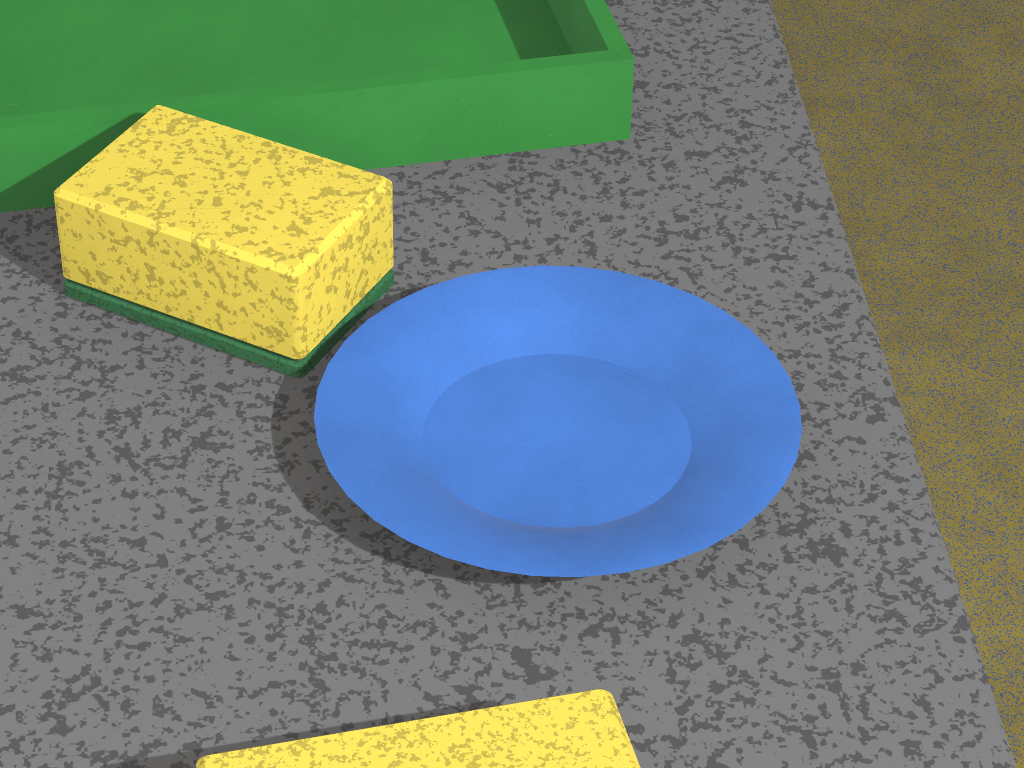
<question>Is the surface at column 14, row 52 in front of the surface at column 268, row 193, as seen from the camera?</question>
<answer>no</answer>
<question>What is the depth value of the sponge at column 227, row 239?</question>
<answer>It's roughly 75 centimetres from the lens.</answer>
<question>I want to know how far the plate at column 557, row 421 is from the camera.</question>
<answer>About 75 centimetres.</answer>
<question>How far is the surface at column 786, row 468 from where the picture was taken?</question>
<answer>I'd estimate 72 centimetres.</answer>
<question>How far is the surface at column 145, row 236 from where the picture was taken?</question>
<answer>About 76 centimetres from the camera.</answer>
